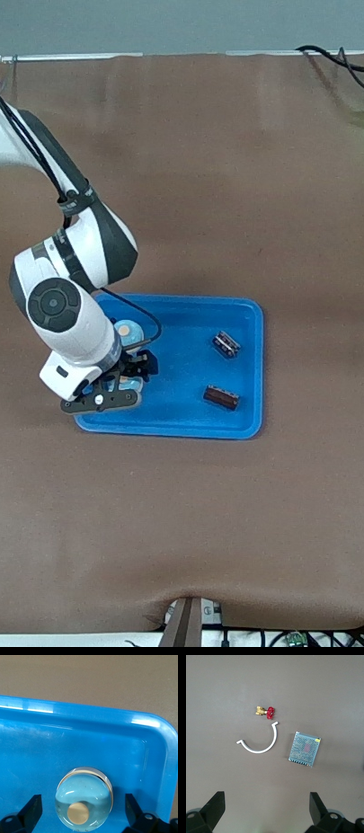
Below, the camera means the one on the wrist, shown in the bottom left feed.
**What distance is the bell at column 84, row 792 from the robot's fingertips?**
~0.03 metres

